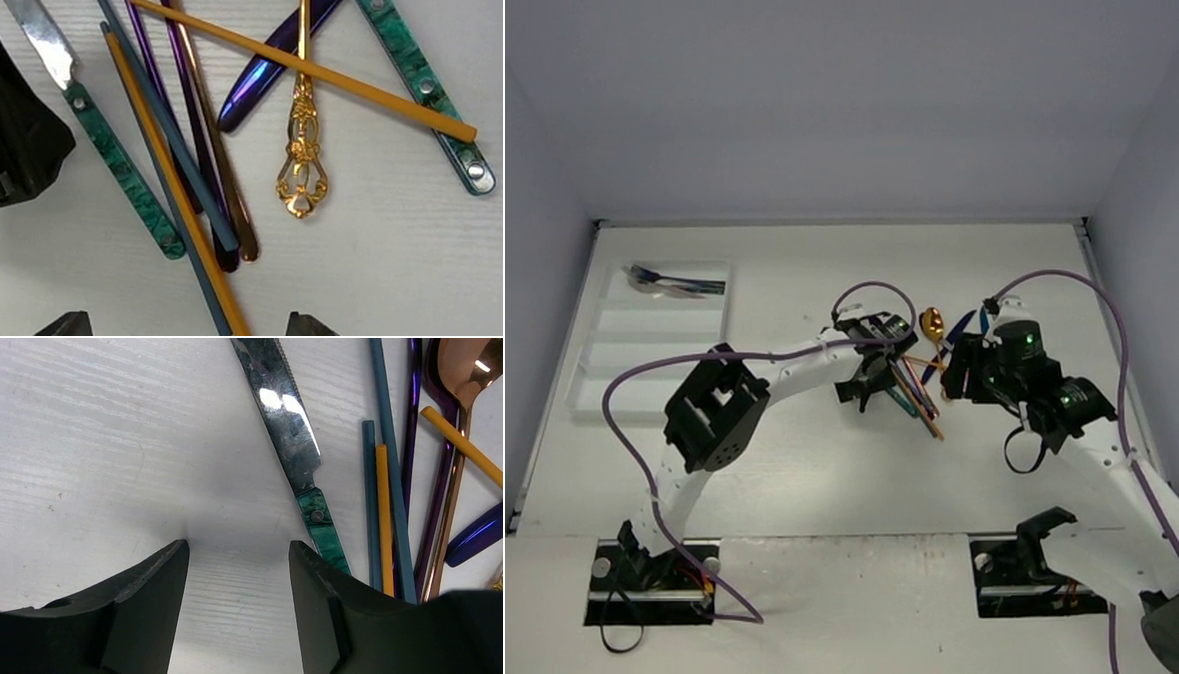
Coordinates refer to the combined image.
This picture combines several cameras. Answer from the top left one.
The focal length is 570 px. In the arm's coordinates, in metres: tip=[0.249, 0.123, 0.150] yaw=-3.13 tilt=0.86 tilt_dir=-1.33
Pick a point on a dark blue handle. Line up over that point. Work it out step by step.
Dark blue handle: at (253, 92)
Spot straight below the gripper: (265, 279)
Error right in the picture: about -0.004 m
Error up in the picture: about 0.095 m
Picture right, in the arm's axes = (cos(yaw), sin(yaw)) = (cos(-3.13), sin(-3.13)) = (-1.000, -0.012)
Picture up, in the arm's axes = (-sin(yaw), cos(yaw)) = (0.012, -1.000)
Move = error right * picture right + error up * picture up = -0.004 * (-1.000, -0.012) + 0.095 * (0.012, -1.000) = (0.005, -0.095) m
Target = tip + move = (0.249, 0.123) + (0.005, -0.095) = (0.254, 0.028) m
Length of the move = sqrt(0.005^2 + (-0.095)^2) = 0.095 m
Already lined up (within 0.02 m)? 0.095 >= 0.02, so no
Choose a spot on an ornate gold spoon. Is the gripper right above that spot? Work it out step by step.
Ornate gold spoon: at (303, 150)
Spot straight below the gripper: (265, 279)
Error right in the picture: about 0.021 m
Error up in the picture: about 0.064 m
Picture right, in the arm's axes = (cos(yaw), sin(yaw)) = (cos(-3.13), sin(-3.13)) = (-1.000, -0.012)
Picture up, in the arm's axes = (-sin(yaw), cos(yaw)) = (0.012, -1.000)
Move = error right * picture right + error up * picture up = 0.021 * (-1.000, -0.012) + 0.064 * (0.012, -1.000) = (-0.020, -0.064) m
Target = tip + move = (0.249, 0.123) + (-0.020, -0.064) = (0.229, 0.059) m
Length of the move = sqrt((-0.020)^2 + (-0.064)^2) = 0.067 m
Lined up (within 0.02 m)? 0.067 >= 0.02, so no
